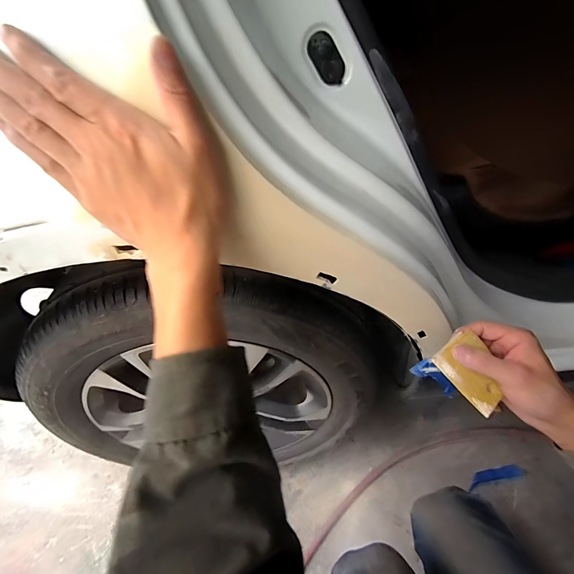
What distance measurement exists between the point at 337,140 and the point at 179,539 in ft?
1.300

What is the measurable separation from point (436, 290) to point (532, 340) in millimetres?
101

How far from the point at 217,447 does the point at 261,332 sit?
0.758 ft

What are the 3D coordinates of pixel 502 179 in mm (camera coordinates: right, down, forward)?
(322, -161, 479)

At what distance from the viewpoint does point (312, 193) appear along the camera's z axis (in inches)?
10.64

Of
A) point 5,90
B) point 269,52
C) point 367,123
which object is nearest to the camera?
point 5,90

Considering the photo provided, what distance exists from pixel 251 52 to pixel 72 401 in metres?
0.556

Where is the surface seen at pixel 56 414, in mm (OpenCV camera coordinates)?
(-381, 210, 528)

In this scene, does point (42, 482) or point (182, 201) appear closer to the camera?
point (182, 201)

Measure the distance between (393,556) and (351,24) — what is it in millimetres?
625

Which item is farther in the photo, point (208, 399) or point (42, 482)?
point (42, 482)

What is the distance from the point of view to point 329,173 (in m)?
0.302

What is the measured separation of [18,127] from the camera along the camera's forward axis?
203 mm

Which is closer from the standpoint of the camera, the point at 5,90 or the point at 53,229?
the point at 5,90

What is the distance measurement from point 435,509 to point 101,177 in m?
0.617

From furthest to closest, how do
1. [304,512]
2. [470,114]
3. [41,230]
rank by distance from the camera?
[470,114] > [304,512] > [41,230]

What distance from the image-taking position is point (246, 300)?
1.307 feet

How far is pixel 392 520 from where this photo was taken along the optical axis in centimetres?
68.7

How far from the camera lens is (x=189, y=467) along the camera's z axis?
18.4cm

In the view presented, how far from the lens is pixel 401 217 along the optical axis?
344 millimetres

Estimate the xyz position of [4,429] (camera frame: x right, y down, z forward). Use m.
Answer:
(-0.852, 0.429, 0.964)

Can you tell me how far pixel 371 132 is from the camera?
0.373 metres

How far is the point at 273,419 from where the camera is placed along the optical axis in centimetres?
60.9
